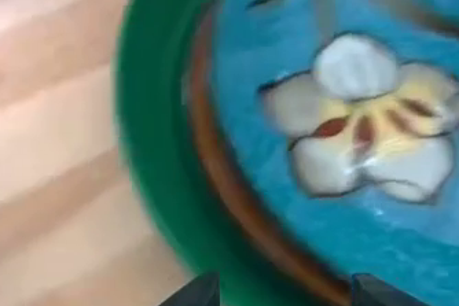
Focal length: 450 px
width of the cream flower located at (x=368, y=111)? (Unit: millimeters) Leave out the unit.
77
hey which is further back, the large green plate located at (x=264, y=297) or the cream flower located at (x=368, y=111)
cream flower
